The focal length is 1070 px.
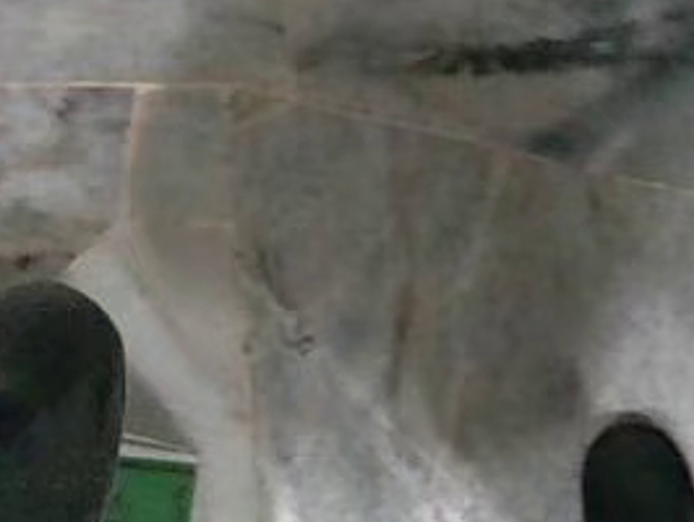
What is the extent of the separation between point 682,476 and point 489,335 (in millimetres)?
141

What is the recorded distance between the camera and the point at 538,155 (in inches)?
25.96

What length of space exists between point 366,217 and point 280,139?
3.01 inches

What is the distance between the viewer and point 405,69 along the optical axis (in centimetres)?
67.9

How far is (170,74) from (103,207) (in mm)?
98

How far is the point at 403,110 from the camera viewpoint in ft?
2.221

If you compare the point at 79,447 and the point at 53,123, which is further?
the point at 53,123

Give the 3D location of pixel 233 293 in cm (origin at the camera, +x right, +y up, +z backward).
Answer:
(-7.2, -2.1, -68.6)

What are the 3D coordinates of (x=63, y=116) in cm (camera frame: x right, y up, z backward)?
(-18.8, 9.6, -71.8)

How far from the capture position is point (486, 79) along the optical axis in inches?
26.35

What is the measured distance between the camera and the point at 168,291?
694 millimetres

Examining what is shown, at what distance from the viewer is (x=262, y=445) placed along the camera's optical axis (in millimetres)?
674

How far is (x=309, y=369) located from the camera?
0.673 meters

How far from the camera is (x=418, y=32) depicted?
0.679m

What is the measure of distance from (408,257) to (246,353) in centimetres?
12.0

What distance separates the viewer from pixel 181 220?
697 mm

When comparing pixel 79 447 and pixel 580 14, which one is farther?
pixel 580 14

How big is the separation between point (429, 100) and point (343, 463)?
9.23 inches

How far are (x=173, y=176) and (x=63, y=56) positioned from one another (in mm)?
114

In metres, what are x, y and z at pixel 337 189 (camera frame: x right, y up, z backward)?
(-0.005, 0.045, -0.680)

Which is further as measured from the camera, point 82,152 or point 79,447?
point 82,152
